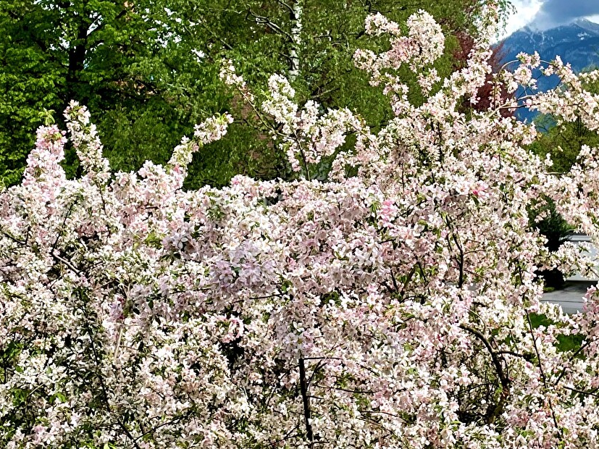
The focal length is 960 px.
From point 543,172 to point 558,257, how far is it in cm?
87

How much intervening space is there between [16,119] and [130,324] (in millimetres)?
18517

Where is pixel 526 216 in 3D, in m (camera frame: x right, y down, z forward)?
(1.56, -0.05, 6.53)

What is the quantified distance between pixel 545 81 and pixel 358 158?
7708 mm

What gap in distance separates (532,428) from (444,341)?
72cm

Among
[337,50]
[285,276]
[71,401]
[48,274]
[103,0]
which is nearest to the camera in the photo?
[285,276]

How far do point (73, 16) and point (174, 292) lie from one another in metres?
19.5

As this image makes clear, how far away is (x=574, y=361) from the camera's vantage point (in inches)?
239

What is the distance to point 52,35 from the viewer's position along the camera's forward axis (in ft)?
79.1

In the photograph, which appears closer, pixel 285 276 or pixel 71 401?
pixel 285 276

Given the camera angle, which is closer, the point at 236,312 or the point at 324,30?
the point at 236,312

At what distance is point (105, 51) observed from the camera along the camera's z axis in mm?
23886

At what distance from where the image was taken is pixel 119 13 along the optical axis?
24.2 m

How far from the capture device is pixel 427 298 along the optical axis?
19.3 ft

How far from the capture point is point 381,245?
548cm

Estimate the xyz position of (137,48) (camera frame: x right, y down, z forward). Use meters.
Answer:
(-3.88, -4.23, 23.65)

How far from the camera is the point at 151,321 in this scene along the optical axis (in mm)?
5556

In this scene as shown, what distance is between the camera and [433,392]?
5421mm

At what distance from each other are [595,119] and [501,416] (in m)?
5.75

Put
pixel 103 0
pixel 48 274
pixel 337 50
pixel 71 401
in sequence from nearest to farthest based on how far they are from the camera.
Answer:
1. pixel 71 401
2. pixel 48 274
3. pixel 337 50
4. pixel 103 0

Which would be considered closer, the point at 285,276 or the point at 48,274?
the point at 285,276

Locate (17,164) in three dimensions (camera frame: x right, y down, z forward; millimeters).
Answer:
(-6603, -1425, 23439)

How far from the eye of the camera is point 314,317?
4999 millimetres
